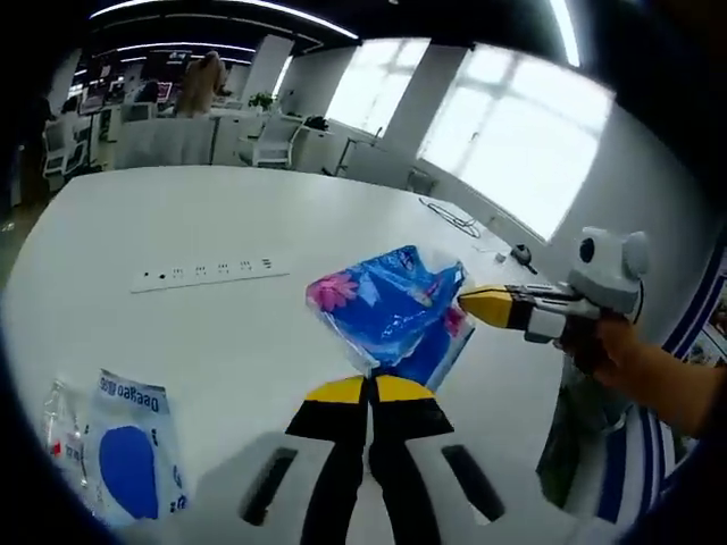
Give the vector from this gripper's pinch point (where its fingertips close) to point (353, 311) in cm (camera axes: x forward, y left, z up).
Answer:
(1.0, 0.7, 2.7)

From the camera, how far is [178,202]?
0.43 m

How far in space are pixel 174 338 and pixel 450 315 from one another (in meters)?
0.32

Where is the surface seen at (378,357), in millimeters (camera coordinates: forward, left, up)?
(124, -5, -47)

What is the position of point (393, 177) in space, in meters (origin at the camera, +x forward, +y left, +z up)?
(1.623, -0.167, 0.659)

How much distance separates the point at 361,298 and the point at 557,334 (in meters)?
0.16

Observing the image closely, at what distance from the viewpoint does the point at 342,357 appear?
325 mm

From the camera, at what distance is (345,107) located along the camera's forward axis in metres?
3.38

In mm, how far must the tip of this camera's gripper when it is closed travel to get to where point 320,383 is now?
190

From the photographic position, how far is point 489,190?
2070 mm

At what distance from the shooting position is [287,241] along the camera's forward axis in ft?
1.64

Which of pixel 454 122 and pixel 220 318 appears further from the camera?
pixel 454 122

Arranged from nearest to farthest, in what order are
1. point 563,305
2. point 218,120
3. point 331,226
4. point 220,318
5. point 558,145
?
point 563,305 < point 220,318 < point 331,226 < point 558,145 < point 218,120

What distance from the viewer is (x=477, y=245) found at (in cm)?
110.3

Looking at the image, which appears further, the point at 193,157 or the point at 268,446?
the point at 193,157

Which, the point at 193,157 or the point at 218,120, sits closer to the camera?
the point at 193,157

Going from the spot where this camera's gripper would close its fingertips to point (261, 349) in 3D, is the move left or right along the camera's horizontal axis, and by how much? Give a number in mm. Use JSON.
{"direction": "left", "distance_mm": 140}

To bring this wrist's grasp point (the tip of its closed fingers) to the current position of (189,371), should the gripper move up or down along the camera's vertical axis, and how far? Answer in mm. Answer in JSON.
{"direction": "down", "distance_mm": 71}

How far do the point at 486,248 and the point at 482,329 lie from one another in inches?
30.44

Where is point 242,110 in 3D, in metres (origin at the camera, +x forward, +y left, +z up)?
(2.558, 1.870, 2.328)

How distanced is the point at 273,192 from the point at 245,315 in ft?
1.59

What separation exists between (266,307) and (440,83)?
9.967 ft

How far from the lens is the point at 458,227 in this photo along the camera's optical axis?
1215 mm

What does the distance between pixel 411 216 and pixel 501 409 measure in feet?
2.73

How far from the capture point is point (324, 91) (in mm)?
3710

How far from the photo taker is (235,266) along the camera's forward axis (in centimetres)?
37.3

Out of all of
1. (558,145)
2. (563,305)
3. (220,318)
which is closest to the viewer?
(563,305)
